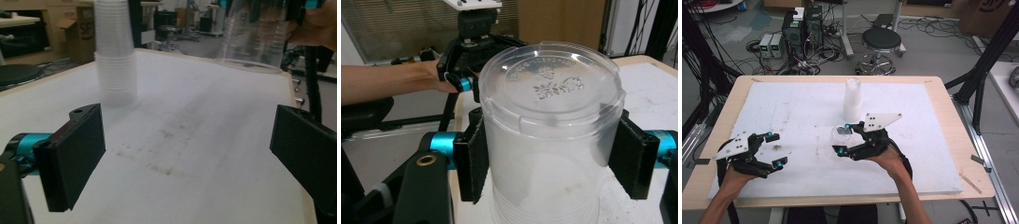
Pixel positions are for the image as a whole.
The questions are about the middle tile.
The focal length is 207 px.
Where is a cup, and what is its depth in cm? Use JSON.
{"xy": [551, 114], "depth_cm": 6.9}
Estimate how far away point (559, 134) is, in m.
0.068
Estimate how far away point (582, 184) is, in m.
0.086
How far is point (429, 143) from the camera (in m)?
0.080
